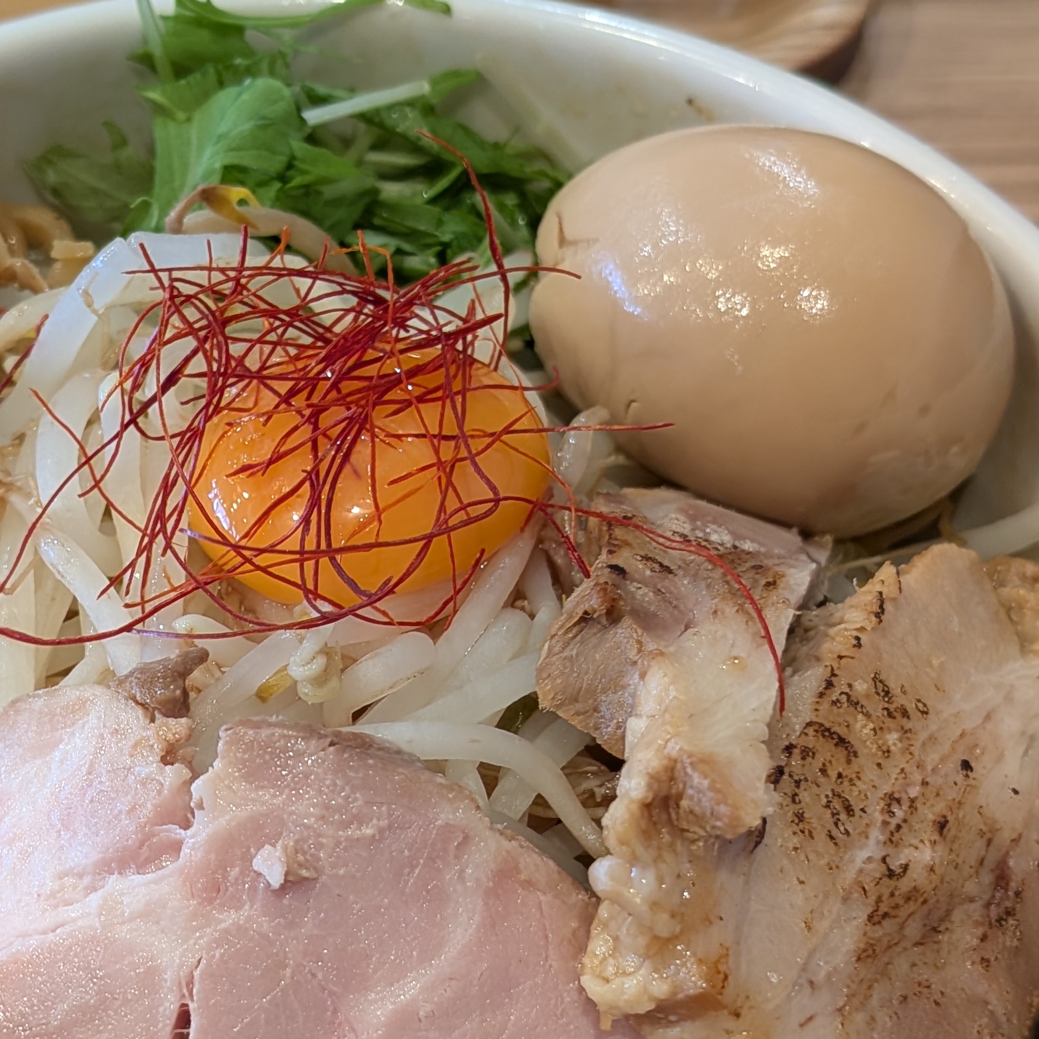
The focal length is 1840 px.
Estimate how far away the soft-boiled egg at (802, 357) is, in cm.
21.7
